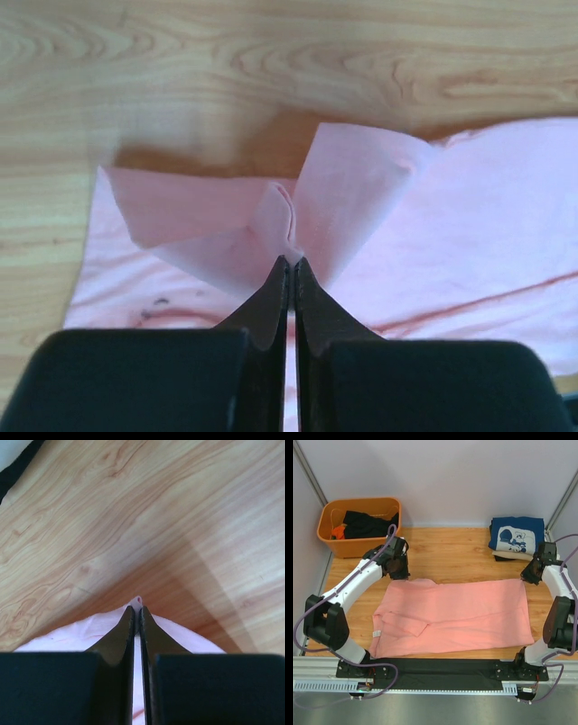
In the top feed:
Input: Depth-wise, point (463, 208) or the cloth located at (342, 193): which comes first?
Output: Comparing point (463, 208) with the cloth located at (342, 193), the nearer to the camera is the cloth located at (342, 193).
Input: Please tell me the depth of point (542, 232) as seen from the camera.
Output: From where the picture was taken, point (542, 232) is about 33.7 cm away.
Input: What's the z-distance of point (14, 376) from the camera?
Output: Seen from the camera, point (14, 376) lies at a depth of 27.9 cm.
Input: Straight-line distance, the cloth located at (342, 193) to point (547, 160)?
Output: Point (547, 160) lies at a distance from the cloth located at (342, 193) of about 22.9 cm.
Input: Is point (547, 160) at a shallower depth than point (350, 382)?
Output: No
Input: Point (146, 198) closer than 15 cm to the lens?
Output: No
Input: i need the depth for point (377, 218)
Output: Relative to the camera, point (377, 218) sits at a depth of 20.3 cm.
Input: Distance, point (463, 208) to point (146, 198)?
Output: The distance separating point (463, 208) and point (146, 198) is roughly 26.0 cm.
